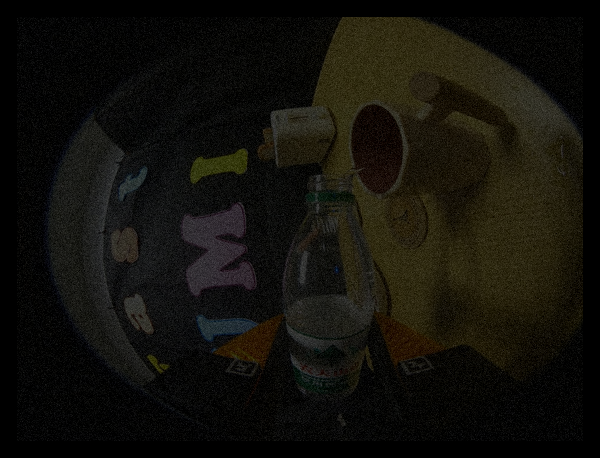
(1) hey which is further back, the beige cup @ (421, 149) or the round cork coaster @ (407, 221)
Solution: the round cork coaster
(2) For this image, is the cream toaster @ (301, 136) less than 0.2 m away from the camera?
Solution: no
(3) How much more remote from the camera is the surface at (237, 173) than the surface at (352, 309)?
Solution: ~0.693 m
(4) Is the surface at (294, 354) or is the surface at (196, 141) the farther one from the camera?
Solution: the surface at (196, 141)
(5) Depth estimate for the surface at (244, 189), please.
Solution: ~0.760 m
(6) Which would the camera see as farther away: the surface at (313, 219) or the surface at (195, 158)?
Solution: the surface at (195, 158)
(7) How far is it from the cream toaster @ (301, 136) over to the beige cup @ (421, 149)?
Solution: ~0.411 m
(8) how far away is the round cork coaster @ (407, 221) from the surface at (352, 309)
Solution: ~0.218 m
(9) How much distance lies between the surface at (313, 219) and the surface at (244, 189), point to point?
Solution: ~0.715 m
